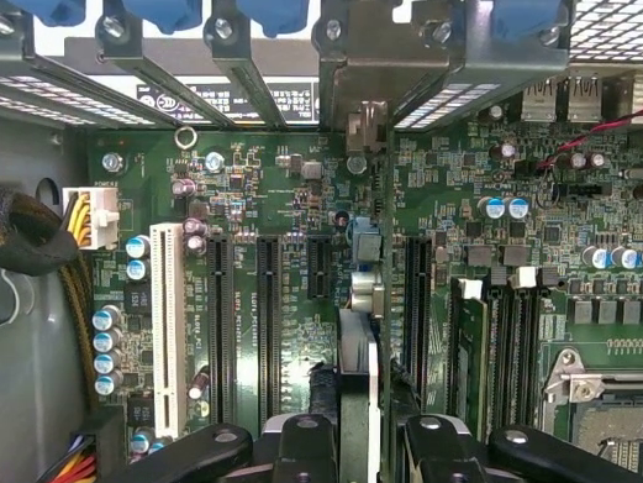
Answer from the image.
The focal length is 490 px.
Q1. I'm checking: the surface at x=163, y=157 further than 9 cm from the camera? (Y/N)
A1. Y

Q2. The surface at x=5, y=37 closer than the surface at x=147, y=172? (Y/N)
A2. Y

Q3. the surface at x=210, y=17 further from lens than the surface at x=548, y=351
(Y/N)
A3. N

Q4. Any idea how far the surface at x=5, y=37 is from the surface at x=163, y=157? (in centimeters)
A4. 11.0

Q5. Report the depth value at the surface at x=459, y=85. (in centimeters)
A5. 10.5

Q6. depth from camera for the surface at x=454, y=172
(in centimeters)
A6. 20.0

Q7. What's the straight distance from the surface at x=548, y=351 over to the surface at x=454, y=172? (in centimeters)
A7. 8.7

